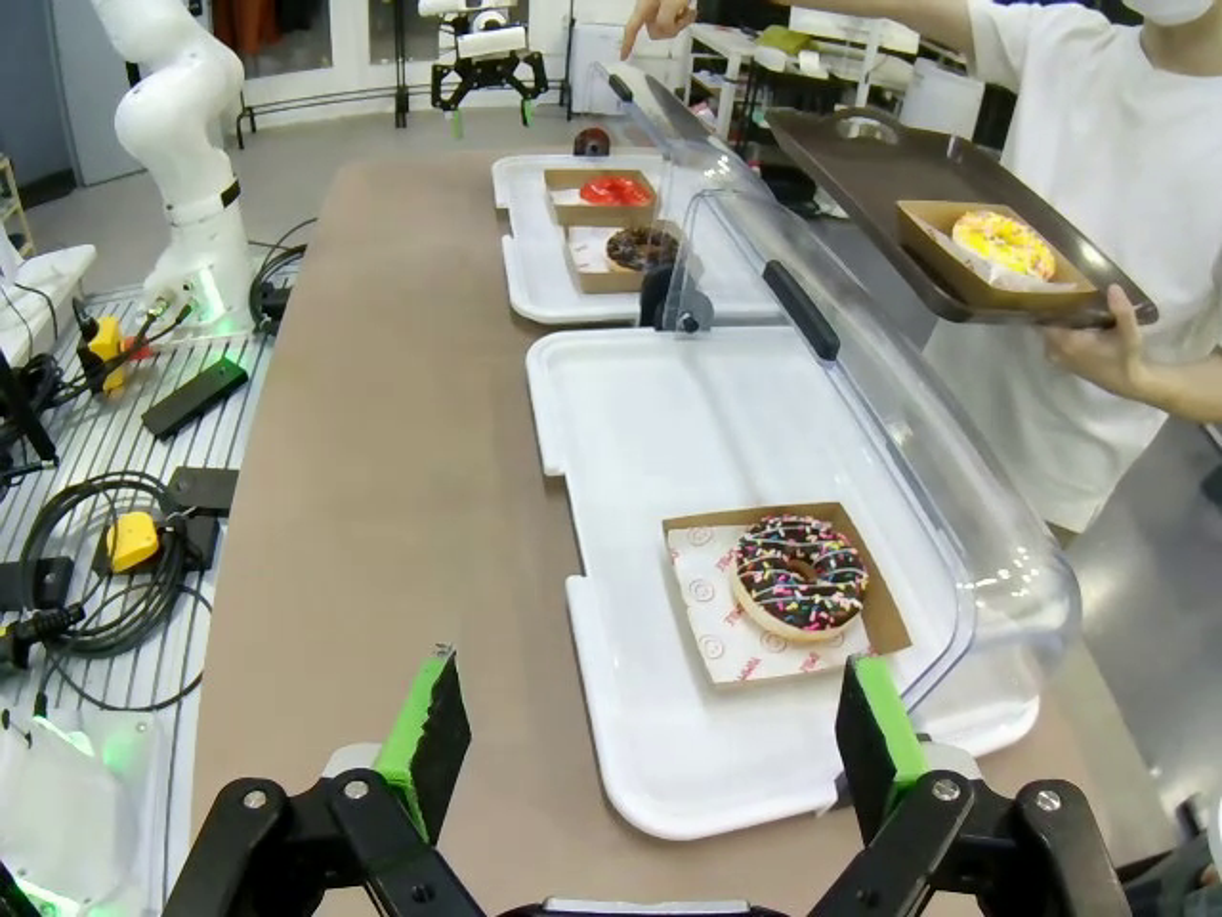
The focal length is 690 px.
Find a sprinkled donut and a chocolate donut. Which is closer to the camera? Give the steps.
Sprinkled donut: pixel (799, 574), depth ≈ 44.0 cm
Chocolate donut: pixel (634, 249), depth ≈ 76.5 cm
Depths: 44.0 < 76.5
Closer to the camera: sprinkled donut
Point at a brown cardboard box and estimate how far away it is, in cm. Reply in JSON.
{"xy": [562, 180], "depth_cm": 92.6}
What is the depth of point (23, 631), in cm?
48.8
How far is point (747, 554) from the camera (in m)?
0.45
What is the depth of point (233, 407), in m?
0.79
